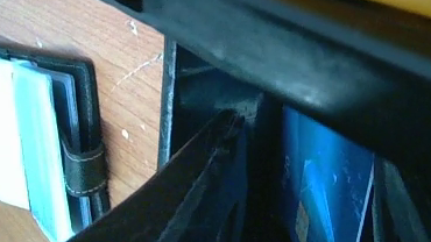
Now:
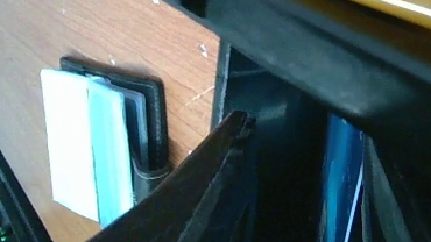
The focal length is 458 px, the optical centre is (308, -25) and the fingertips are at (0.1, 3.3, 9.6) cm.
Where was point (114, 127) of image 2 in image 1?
[42, 111]
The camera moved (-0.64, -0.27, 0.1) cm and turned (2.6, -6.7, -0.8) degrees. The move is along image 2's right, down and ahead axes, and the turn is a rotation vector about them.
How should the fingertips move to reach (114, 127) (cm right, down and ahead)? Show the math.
In image 1: (42, 111)
Lens distortion: small, but there's too little parallax to triangulate reliably
Depth ≈ 24.1 cm
Right of the camera = (x − centre x) × depth ÷ focal length = (114 − 308) × 24.1 ÷ 458 = -10.2 cm
Down from the camera = (y − centre y) × depth ÷ focal length = (127 − (-25)) × 24.1 ÷ 458 = 8.0 cm
From the fingertips = (right, down, depth) − fingertips = (-10.2, 8.0, 24.1) − (0.1, 3.3, 9.6) = (-10.3, 4.7, 14.5) cm
Is that point where the fingertips would close? no
